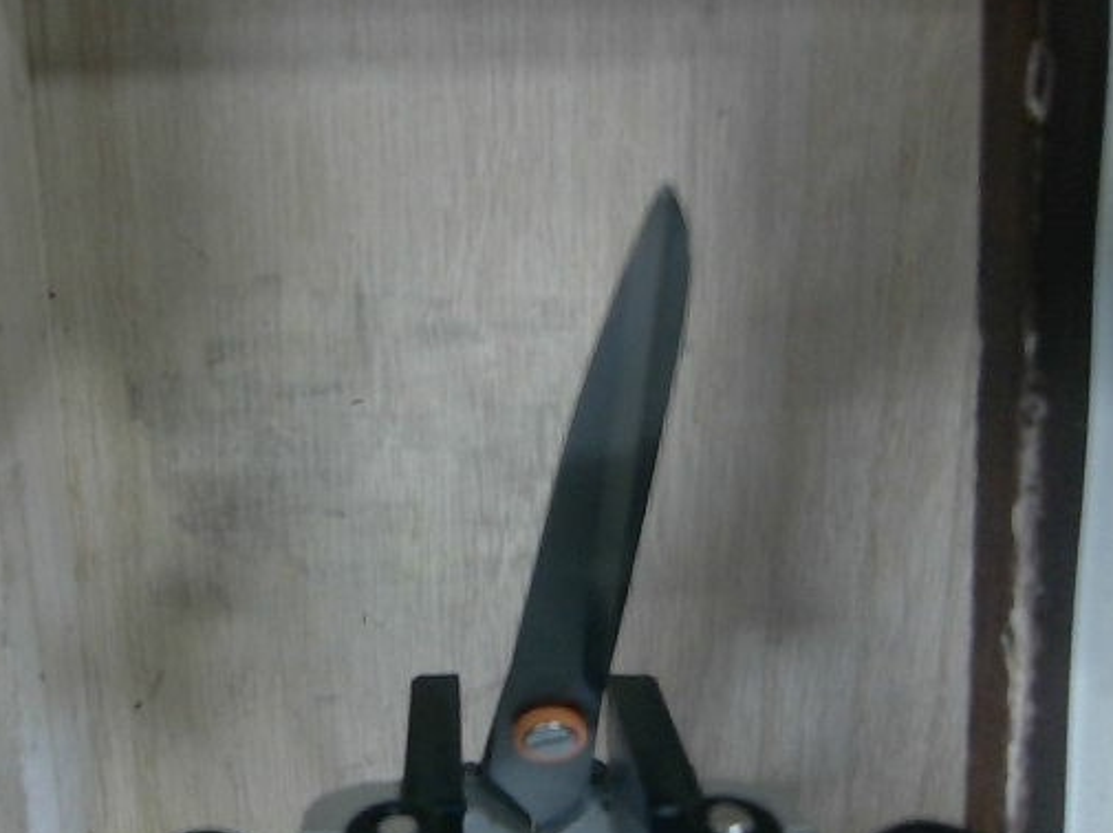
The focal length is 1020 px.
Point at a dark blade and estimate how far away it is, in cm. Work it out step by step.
Pixel: (576, 596)
Edge pixels: (554, 495), (641, 517)
Size in the image = √((641 − 554)² + (517 − 495)²) = 90 px
Physical size ≈ 1.2 cm
Depth = focal length × physical size ÷ size in the image = 1020 × 1.2 ÷ 90 = 13.6 cm
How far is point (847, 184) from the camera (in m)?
0.220
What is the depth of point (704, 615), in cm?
23.6
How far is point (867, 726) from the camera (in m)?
0.244
